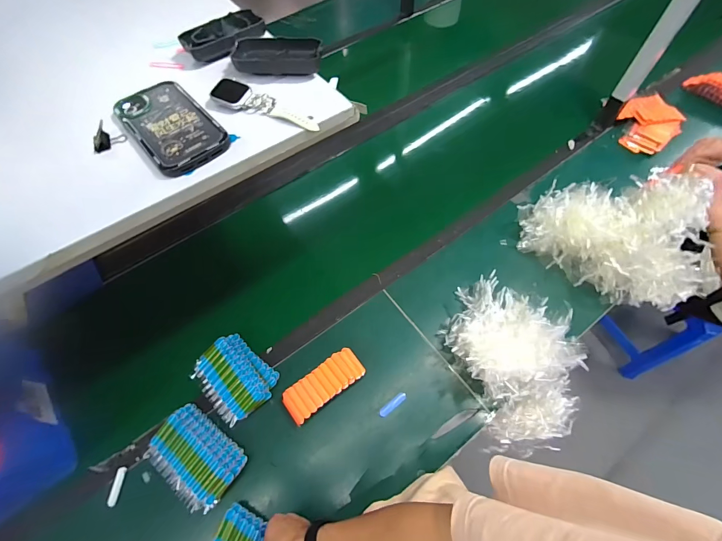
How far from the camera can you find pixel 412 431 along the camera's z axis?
640 mm

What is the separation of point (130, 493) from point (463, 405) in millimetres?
663

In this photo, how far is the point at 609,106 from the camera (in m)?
0.999

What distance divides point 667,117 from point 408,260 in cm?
94.6

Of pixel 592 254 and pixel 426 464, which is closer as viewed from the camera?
pixel 426 464

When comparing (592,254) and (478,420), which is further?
(592,254)

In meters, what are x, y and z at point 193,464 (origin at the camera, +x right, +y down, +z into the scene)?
(-0.305, 0.354, 0.599)

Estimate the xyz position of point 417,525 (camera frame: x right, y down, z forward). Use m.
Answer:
(0.059, 0.268, 0.347)

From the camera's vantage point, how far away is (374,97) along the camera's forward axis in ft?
4.913

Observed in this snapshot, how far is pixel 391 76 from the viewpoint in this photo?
149.8 cm

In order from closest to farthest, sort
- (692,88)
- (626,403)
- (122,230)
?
(122,230)
(692,88)
(626,403)

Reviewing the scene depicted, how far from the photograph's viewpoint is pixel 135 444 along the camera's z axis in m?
0.657

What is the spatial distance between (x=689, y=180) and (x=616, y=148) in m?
0.409

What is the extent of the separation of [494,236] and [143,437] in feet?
2.977

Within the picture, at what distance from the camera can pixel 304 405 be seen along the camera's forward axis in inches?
25.19

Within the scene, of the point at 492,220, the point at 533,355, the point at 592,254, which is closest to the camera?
the point at 533,355

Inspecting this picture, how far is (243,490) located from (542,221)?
86.1 centimetres

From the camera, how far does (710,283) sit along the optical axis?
1004 millimetres

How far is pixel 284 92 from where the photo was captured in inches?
16.18

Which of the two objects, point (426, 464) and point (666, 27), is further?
point (666, 27)

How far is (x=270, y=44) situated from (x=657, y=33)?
3.302 ft

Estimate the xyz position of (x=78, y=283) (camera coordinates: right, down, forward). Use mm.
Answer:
(-662, 30, 771)

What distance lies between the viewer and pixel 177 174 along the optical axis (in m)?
0.348
